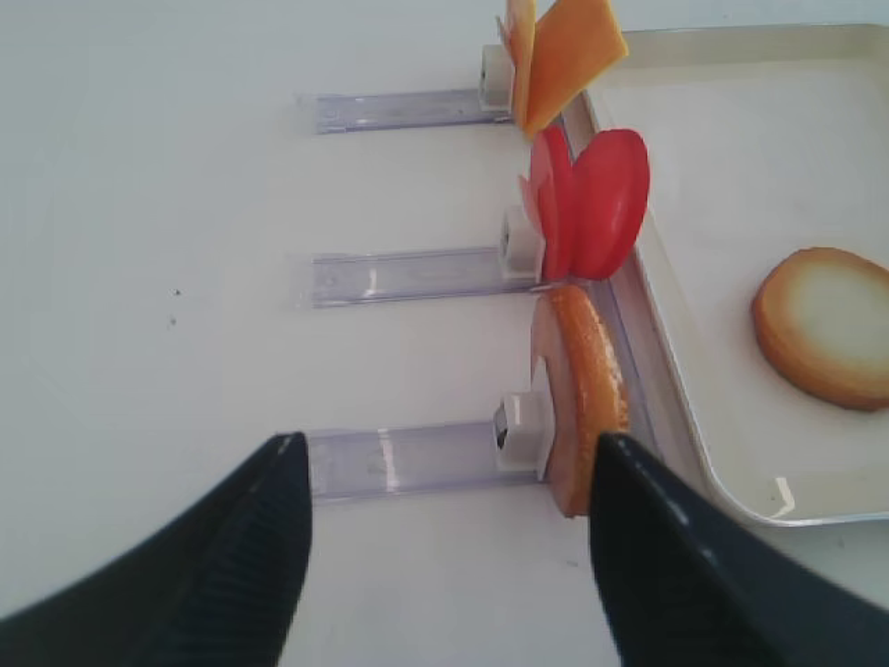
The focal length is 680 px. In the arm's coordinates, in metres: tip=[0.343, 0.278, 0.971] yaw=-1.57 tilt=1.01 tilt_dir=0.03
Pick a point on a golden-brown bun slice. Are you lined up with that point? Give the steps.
Golden-brown bun slice: pixel (823, 302)
Going straight down, the gripper lands at: (465, 659)
Offset right in the image ~ 0.197 m
Offset up in the image ~ 0.169 m
Image right, in the arm's axes = (cos(yaw), sin(yaw)) = (cos(-1.57), sin(-1.57)) = (0.001, -1.000)
Image up, in the arm's axes = (-sin(yaw), cos(yaw)) = (1.000, 0.001)
Move = offset right * image right + offset up * image up = 0.197 * (0.001, -1.000) + 0.169 * (1.000, 0.001) = (0.169, -0.197) m
Goal = tip + move = (0.343, 0.278) + (0.169, -0.197) = (0.512, 0.081) m
Distance to move = sqrt(0.169**2 + (-0.197)**2) = 0.260 m
Lined up (within 0.02 m)? 0.260 >= 0.02, so no
